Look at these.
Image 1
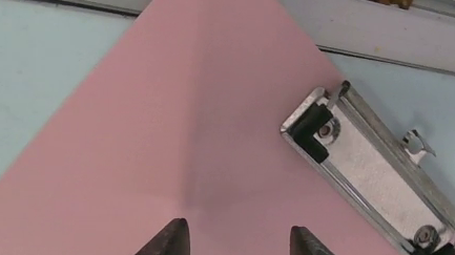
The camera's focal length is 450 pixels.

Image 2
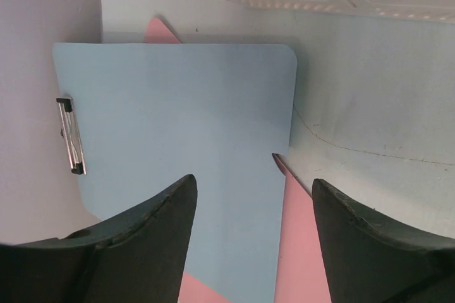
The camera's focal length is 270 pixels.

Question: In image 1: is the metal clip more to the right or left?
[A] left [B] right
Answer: B

